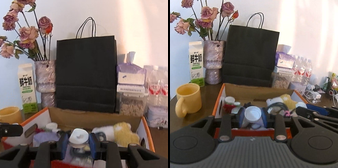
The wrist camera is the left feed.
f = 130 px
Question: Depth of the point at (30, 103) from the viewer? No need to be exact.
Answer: 57 cm.

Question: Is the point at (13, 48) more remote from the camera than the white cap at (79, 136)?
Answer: Yes.

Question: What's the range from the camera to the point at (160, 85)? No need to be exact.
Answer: 48 cm.

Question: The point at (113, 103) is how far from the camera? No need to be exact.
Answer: 48 cm.

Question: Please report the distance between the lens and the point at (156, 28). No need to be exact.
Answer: 48 cm.

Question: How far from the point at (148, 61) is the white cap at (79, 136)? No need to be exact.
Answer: 52 cm.

